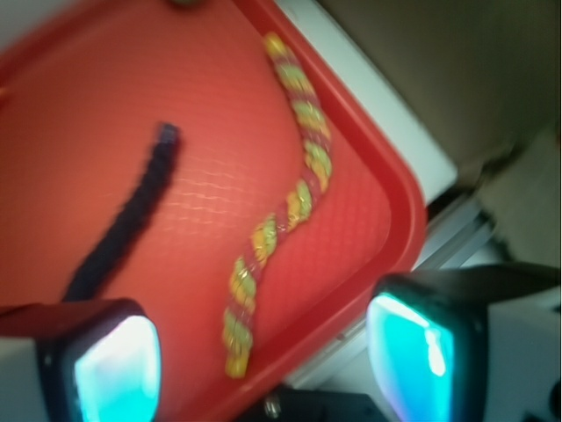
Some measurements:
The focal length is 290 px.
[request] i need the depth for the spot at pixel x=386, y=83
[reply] 217 millimetres
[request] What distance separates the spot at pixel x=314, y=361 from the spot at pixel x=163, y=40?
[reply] 243 millimetres
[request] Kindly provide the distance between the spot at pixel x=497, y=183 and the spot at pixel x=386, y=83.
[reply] 107 millimetres
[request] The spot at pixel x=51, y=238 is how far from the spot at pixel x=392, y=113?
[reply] 254 millimetres
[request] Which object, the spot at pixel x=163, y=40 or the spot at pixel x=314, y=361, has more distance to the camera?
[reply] The spot at pixel x=163, y=40
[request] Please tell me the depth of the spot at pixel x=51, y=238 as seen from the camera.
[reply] 180 millimetres
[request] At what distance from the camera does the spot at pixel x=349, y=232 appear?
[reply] 194 millimetres
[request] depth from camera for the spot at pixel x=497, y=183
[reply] 187 millimetres
